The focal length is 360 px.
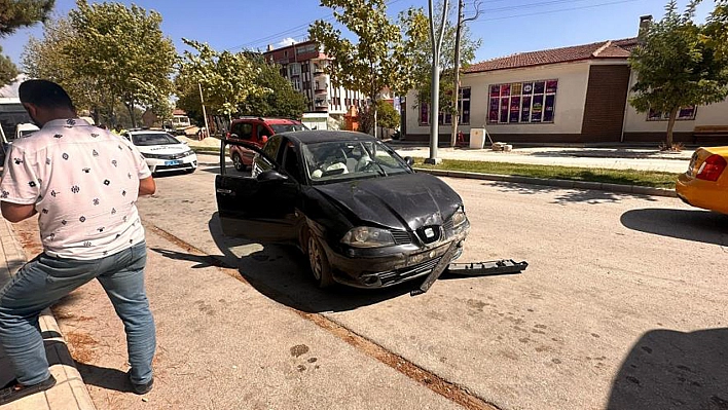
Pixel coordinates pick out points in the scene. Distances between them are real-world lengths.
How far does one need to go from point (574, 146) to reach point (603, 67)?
4.26m

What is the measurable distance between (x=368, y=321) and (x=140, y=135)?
509 inches

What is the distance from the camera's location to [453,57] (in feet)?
67.8

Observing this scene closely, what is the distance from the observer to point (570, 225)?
5609 millimetres

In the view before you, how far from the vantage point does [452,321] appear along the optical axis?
3064 mm

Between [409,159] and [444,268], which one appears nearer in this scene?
[444,268]

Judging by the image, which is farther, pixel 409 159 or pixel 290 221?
pixel 409 159

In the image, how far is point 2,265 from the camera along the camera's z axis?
4.16 meters

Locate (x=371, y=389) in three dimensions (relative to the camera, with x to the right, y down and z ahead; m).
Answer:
(0.05, 1.20, 2.32)

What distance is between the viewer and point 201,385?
2.38m

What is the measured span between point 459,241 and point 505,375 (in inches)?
53.4

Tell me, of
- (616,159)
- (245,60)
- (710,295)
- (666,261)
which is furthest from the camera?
(245,60)

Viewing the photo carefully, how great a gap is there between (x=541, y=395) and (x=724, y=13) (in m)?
8.94

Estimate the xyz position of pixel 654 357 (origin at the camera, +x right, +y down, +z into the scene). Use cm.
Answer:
(206, 108, 255)

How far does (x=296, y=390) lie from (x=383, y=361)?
64cm

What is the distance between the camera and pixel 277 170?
14.5 feet

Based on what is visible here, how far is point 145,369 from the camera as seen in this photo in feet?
7.57

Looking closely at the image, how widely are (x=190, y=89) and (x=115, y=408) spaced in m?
44.0

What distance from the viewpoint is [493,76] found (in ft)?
72.5

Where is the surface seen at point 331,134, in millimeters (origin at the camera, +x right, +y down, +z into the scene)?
(-436, -956, 4832)

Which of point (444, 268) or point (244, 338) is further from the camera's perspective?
point (444, 268)

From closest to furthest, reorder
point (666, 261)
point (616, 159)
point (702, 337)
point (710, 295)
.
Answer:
point (702, 337)
point (710, 295)
point (666, 261)
point (616, 159)

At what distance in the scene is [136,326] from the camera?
7.34 feet
